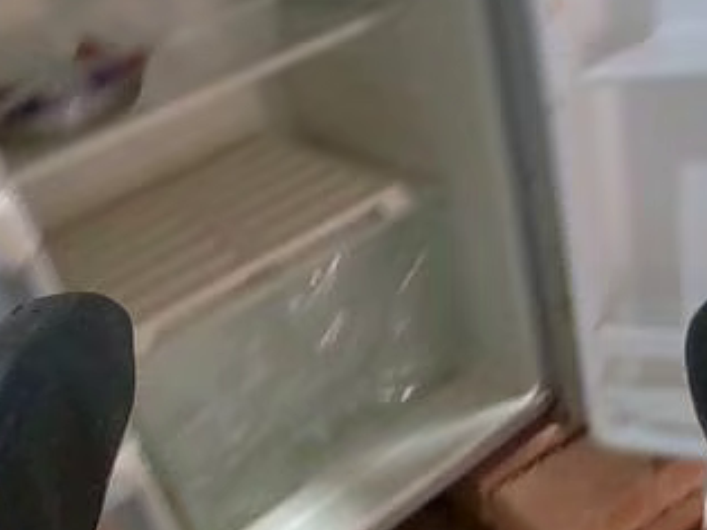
Tell me the distance between the camera and the point at <274, 349>.
(a) 1.704 m
(b) 0.794 m
-> (b)
At what distance from the camera does the point at <382, 441> appear?
(a) 1.438 m
(b) 3.806 m
(c) 0.884 m
(d) 2.339 m
-> (c)
The point at <185, 279> is less than 0.4 m from camera, true?
(a) No
(b) Yes
-> (a)
Between the point at <5, 382> and the point at <593, 99>, which is further from where the shot was taken?
(a) the point at <5, 382>
(b) the point at <593, 99>
-> (b)
What's the length of the vector from the point at <274, 349> to the point at <593, 99>?
(a) 0.581 m
(b) 0.992 m
(c) 0.341 m
(d) 1.691 m
-> (c)
